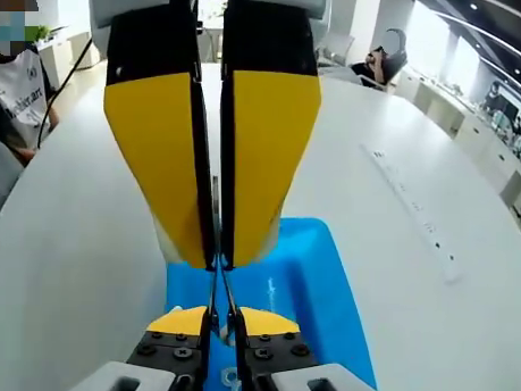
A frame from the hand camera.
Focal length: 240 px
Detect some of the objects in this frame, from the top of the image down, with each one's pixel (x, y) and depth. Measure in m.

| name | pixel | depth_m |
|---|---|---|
| white cabinet | [78, 42] | 2.490 |
| white cabinet | [56, 57] | 2.023 |
| white cabinet | [409, 83] | 2.005 |
| metal nut | [229, 375] | 0.139 |

